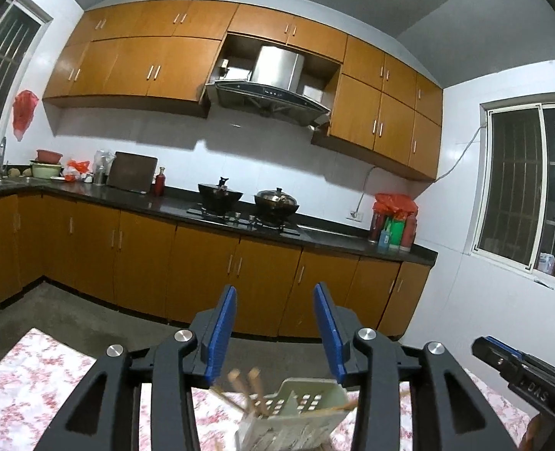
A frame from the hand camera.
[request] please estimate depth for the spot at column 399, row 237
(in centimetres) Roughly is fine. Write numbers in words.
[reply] one hundred ninety-three centimetres
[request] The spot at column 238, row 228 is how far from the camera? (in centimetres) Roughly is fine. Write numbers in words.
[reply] one hundred thirty-five centimetres
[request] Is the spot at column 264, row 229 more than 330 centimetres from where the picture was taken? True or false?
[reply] false
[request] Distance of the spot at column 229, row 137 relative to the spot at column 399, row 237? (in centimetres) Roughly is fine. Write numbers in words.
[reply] one hundred sixty-nine centimetres
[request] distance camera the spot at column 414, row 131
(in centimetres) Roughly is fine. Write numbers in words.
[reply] one hundred sixty-seven centimetres
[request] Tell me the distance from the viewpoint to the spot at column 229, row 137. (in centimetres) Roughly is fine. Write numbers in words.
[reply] one hundred seventy-nine centimetres
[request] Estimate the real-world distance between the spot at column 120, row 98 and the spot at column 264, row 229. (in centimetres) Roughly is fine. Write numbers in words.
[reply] one hundred forty-nine centimetres
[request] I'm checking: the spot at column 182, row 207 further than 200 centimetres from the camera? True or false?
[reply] false
